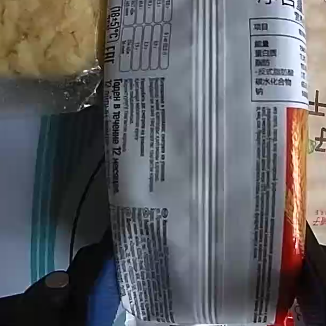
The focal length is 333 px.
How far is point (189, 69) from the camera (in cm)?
8.6
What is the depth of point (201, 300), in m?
0.089
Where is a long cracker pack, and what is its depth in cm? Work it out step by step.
Location: (201, 92)
Edges: (104, 110), (307, 103)
Apparent size = sqrt((307 - 104)**2 + (110 - 103)**2) = 203 px
Physical size ~ 5.6 cm
Distance from the camera = focal length * physical size / apparent size = 333 * 5.6 / 203 = 9.2 cm
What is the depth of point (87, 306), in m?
0.071
